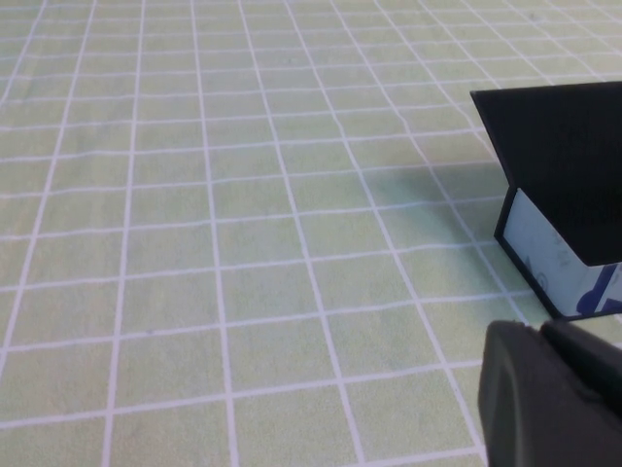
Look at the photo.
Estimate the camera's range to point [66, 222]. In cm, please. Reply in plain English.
Relative to the camera, point [66, 222] sits at a depth of 33.4 cm.
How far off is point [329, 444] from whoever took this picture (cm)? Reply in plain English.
The distance between the lens and point [329, 444] is 23.4 cm.
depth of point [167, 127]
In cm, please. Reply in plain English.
The z-distance from the camera to point [167, 127] is 41.7 cm.
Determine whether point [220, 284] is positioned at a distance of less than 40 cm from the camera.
Yes
